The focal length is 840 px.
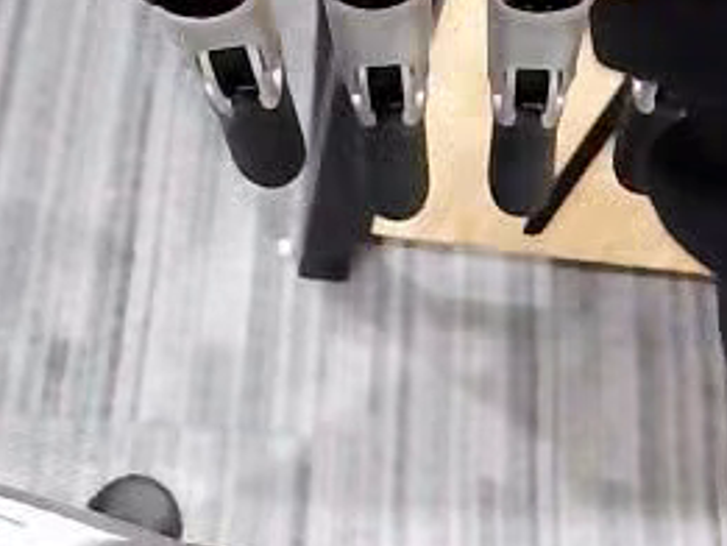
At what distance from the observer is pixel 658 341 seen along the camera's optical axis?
663 mm

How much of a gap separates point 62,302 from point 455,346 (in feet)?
0.952

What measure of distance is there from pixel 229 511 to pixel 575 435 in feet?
0.868

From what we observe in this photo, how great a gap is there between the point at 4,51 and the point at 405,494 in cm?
46.4

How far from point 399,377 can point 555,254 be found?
166 mm

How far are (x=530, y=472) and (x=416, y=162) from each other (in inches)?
18.48

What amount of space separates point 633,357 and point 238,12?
57.7 centimetres

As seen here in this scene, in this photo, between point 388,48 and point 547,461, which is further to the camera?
point 547,461

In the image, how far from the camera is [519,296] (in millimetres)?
671

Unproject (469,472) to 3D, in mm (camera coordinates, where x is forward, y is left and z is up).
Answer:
(615, -79, -149)

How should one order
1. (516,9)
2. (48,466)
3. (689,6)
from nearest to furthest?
(689,6)
(516,9)
(48,466)

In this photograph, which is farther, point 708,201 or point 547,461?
point 547,461

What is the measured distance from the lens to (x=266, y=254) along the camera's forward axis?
67.5 cm

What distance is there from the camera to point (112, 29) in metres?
0.746

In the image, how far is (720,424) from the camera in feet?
2.091

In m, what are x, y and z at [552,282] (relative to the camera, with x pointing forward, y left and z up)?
(0.676, -0.154, -0.008)

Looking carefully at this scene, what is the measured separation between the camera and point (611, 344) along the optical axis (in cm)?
65.9

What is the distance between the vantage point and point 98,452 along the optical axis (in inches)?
24.18

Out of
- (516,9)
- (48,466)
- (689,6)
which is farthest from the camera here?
(48,466)

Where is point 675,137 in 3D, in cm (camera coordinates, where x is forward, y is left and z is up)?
(7.3, -2.7, 1.2)

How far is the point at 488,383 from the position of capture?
643mm

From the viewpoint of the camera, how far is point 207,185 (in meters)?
0.696

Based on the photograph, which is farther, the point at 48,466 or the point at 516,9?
the point at 48,466
